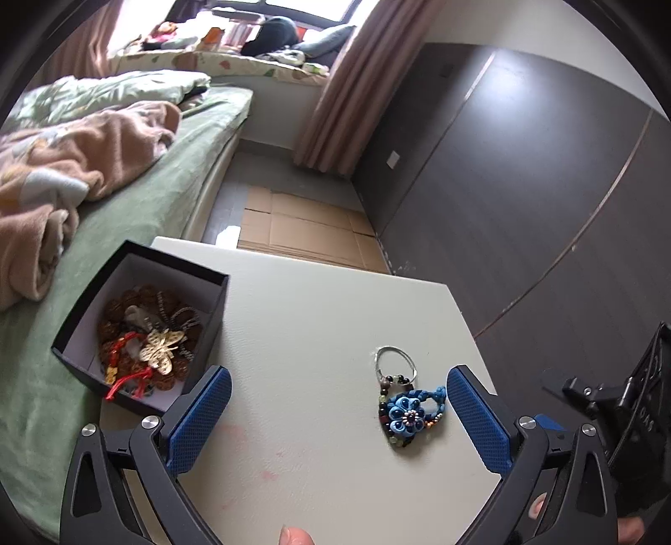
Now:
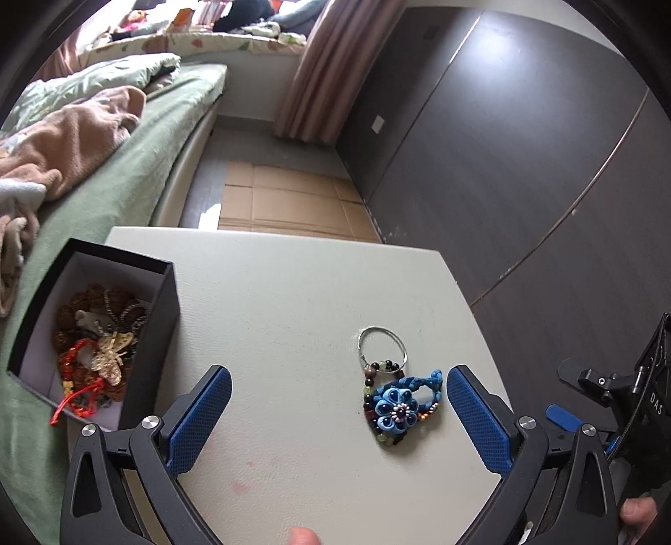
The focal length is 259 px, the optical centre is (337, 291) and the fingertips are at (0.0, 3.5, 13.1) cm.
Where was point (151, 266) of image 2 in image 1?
[206, 276]
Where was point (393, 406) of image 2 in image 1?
[404, 412]
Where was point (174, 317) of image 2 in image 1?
[219, 324]
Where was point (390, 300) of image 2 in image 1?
[402, 325]
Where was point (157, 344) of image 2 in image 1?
[208, 344]
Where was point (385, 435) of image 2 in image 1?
[396, 438]
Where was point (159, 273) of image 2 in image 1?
[214, 282]
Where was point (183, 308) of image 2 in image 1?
[224, 317]
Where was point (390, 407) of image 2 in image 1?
[402, 412]
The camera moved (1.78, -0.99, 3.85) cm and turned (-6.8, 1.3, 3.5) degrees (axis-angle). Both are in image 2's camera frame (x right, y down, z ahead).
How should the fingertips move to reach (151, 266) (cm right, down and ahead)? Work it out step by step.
In image 1: (206, 276)
Lens distortion: too large to triangulate
Depth ≈ 13.7 cm
Right of the camera ≈ -12.2 cm
Down from the camera ≈ -1.6 cm
From the fingertips = (right, down, depth) − fingertips = (-12.2, -1.6, 13.7) − (0.0, 3.5, 13.1) = (-12.2, -5.1, 0.6) cm
Would closing now pinch that exact spot? no
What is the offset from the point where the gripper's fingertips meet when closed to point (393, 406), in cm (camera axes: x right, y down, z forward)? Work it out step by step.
In image 1: (404, 412)
Lens distortion: too large to triangulate
Depth ≈ 18.5 cm
Right of the camera ≈ 4.4 cm
Down from the camera ≈ 9.1 cm
From the fingertips = (right, down, depth) − fingertips = (4.4, 9.1, 18.5) − (0.0, 3.5, 13.1) = (4.4, 5.6, 5.4) cm
Would closing now pinch that exact spot? no
